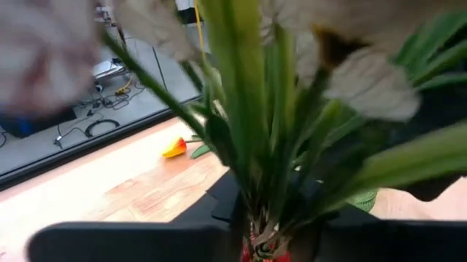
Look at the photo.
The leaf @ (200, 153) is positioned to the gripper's left.
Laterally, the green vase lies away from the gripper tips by 13.5 cm to the right.
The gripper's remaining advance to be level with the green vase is 12.2 cm.
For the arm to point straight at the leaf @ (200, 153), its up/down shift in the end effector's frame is 12.4 cm down.
